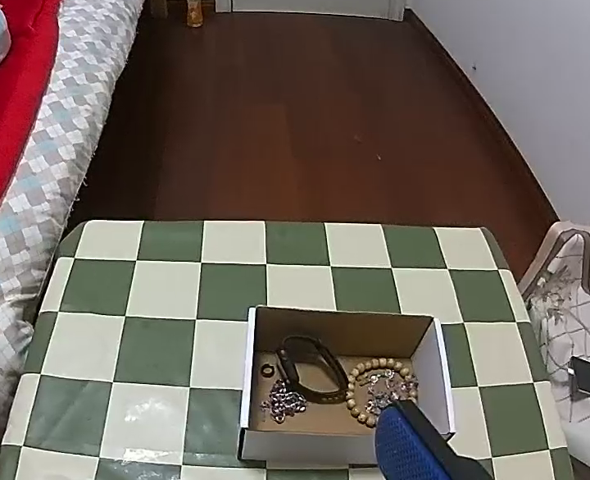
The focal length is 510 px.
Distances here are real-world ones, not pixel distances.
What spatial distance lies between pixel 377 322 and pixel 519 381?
196mm

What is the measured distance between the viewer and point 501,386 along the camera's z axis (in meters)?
0.49

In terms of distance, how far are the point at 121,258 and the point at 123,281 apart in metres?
0.03

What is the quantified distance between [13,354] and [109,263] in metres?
0.15

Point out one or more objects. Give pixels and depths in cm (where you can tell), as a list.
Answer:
- wooden bead bracelet (377,386)
- dark bangle (306,368)
- cable (584,326)
- small dark ring (266,371)
- shallow white cardboard box (306,446): 38.7 cm

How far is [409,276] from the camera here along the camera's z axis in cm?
58.7

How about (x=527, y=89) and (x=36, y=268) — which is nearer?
(x=36, y=268)

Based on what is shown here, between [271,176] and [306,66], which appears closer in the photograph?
[271,176]

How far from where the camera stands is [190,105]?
5.277 feet

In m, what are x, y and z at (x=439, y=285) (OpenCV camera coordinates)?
(0.175, 0.052, 0.583)

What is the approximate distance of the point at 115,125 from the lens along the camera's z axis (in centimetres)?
149.3

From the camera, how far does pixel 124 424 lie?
41.7 centimetres

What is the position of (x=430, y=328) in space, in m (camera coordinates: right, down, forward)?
(0.133, 0.082, 0.466)

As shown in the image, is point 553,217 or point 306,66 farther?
point 306,66

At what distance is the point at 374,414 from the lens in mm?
458

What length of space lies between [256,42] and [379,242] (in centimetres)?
163.2

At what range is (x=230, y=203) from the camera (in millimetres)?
1293

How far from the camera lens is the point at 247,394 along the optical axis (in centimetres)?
38.4
